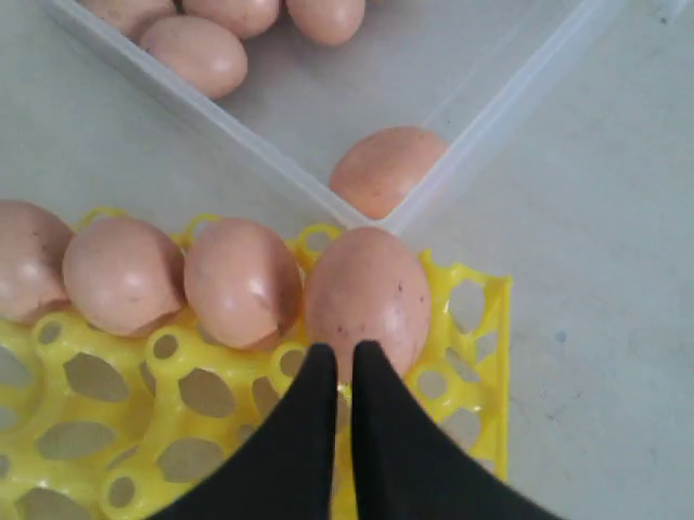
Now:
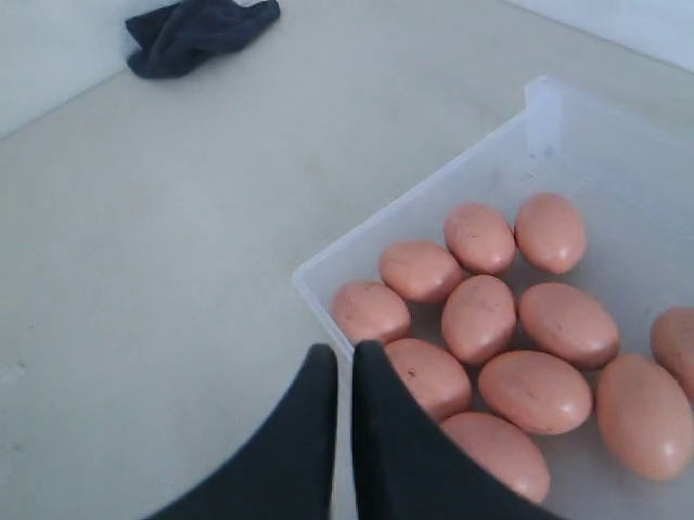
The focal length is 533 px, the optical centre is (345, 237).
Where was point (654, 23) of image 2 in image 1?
out of view
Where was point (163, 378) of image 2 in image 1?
out of view
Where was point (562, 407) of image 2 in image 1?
out of view
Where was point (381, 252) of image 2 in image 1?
out of view
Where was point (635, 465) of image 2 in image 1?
[321, 21]
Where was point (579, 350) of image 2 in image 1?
out of view
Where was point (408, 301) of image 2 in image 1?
out of view
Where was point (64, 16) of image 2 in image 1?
out of view
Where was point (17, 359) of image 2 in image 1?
out of view
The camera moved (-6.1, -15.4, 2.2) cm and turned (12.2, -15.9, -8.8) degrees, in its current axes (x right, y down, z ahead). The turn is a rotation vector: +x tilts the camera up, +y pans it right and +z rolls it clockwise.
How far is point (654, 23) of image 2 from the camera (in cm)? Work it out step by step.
Match in image 1: out of view, so can't triangulate
Estimated depth ≈ 46.2 cm
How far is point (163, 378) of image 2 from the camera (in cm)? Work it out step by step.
Match in image 1: out of view, so can't triangulate
Estimated depth ≈ 40.5 cm
